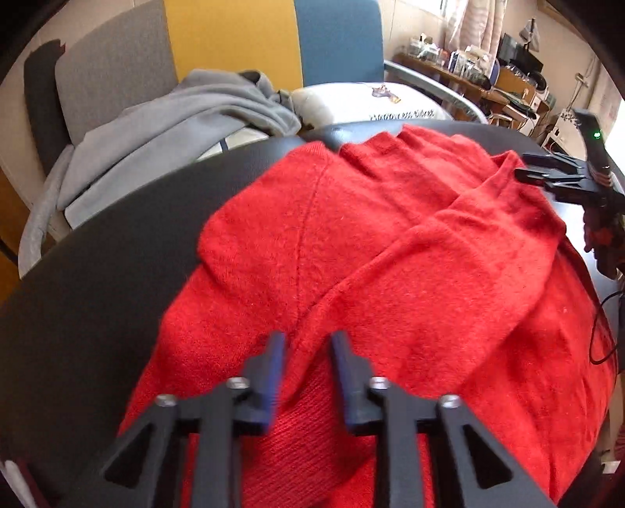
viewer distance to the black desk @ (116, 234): 17.6 centimeters.
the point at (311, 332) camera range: 11.2 centimeters.
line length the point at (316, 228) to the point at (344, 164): 8.1 centimeters.
